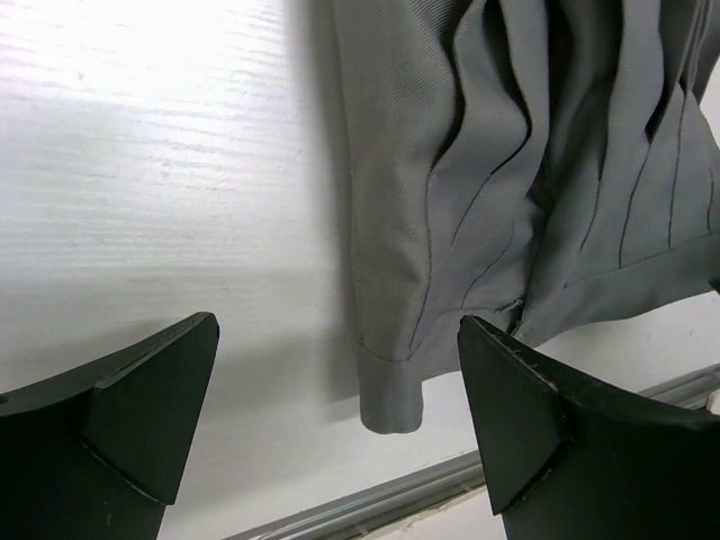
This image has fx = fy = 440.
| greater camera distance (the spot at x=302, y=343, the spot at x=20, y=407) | spot at x=302, y=343 |
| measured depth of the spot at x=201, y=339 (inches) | 5.4 |
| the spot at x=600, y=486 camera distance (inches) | 2.5 |
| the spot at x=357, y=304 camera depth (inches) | 8.3 |
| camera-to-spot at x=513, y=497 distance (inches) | 3.9 |
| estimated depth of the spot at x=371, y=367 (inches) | 8.0 |
